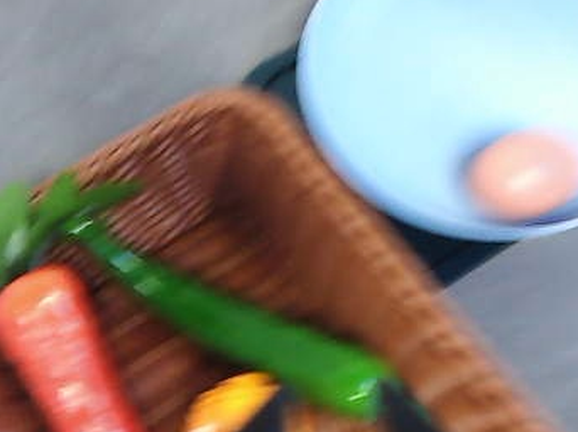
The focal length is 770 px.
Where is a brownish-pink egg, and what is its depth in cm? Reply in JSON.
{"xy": [524, 174], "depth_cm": 37.9}
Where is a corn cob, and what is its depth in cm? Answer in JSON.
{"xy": [225, 412], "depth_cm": 31.4}
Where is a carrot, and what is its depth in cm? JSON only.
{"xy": [76, 383], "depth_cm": 32.6}
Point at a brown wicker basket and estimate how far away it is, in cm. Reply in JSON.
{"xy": [289, 232], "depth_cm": 37.9}
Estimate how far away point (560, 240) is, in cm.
40.8
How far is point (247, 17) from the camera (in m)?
0.47
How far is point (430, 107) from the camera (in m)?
0.44
